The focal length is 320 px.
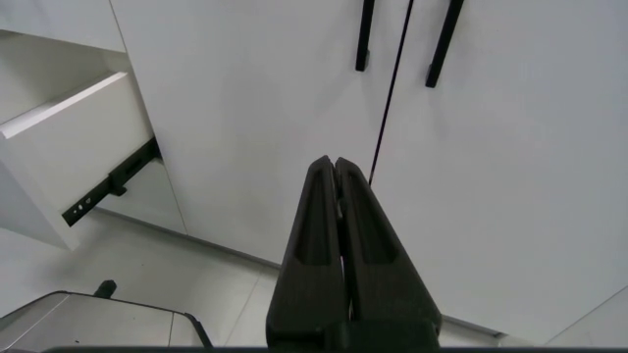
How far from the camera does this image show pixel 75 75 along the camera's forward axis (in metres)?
0.736

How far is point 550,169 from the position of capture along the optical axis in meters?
0.393

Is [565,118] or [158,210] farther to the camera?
[158,210]

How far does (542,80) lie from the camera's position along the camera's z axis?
333 mm

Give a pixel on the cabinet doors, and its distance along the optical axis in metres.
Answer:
[254, 98], 0.458 metres

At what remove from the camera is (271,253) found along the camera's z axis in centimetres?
71.2

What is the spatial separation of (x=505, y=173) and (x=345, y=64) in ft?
0.829

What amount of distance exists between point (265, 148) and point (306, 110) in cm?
10.8

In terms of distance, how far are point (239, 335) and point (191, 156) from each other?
16.36 inches

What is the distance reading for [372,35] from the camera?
0.354m

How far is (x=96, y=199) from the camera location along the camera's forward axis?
1.697ft

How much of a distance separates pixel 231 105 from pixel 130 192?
1.368 ft

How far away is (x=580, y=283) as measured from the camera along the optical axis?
19.75 inches

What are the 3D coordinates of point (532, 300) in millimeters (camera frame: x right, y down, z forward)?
(393, 218, 559)

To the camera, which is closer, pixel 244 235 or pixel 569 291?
pixel 569 291

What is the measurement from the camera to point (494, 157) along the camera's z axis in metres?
0.405

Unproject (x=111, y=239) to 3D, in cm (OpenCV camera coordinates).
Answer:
(-54.3, 16.9, 86.4)

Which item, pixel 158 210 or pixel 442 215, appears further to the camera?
pixel 158 210
